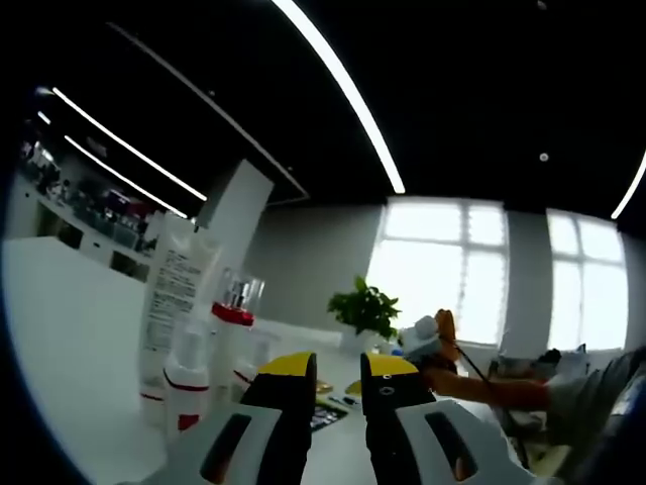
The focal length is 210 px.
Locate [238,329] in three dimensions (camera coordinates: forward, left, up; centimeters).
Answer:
(17.0, 8.5, -6.7)

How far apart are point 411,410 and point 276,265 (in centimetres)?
345.8

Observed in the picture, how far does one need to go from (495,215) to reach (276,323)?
2758 mm

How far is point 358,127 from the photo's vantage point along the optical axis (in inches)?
88.25

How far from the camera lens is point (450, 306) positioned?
2.095 m

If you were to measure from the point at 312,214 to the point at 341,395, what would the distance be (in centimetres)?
328.9

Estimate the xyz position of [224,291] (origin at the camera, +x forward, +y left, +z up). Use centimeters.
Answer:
(18.5, 10.5, -3.5)

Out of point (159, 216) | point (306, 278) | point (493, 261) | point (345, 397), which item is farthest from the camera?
point (159, 216)

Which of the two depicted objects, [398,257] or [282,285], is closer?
[398,257]

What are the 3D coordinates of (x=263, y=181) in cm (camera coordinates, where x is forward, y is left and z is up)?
(309.1, 109.2, 114.8)

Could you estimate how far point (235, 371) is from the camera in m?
0.144

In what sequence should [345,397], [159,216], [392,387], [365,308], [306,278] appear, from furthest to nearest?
[159,216], [306,278], [365,308], [345,397], [392,387]

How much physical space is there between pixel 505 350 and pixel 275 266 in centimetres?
339.9

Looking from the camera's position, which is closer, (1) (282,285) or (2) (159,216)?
(1) (282,285)

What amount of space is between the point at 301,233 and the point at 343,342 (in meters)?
2.624

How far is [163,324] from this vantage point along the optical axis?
0.377 ft

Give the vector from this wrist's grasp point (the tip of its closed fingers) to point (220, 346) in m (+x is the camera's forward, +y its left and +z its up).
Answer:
(0.031, 0.096, -0.029)

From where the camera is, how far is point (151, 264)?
4.56 inches

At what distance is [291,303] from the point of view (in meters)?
2.965

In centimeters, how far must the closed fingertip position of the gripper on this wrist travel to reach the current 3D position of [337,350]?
87.0

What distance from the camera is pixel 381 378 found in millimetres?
80

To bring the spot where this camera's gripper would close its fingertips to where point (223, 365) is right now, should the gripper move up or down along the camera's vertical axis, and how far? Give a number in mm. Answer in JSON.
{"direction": "down", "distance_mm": 44}

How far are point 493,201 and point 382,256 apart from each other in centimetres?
174.4

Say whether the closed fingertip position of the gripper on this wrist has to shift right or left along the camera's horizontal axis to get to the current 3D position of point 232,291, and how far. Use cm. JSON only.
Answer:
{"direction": "left", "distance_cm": 9.3}

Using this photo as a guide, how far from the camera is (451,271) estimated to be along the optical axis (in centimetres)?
223.0

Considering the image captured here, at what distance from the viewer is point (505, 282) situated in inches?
72.25

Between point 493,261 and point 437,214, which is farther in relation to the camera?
point 437,214
